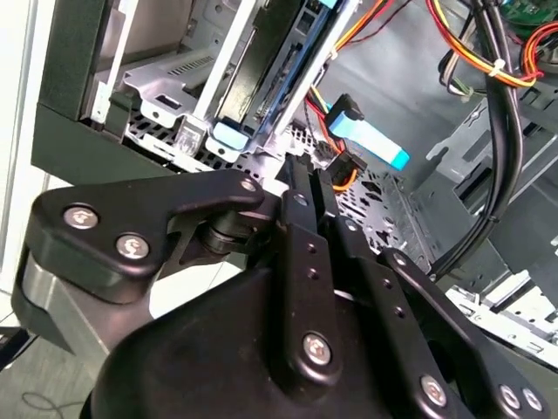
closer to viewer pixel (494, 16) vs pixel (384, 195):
Pixel (494, 16)
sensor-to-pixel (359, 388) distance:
6.9 cm
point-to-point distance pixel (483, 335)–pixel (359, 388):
5.3 cm
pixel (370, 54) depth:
28.6 cm
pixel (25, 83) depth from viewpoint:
33.2 cm
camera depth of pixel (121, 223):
7.6 cm
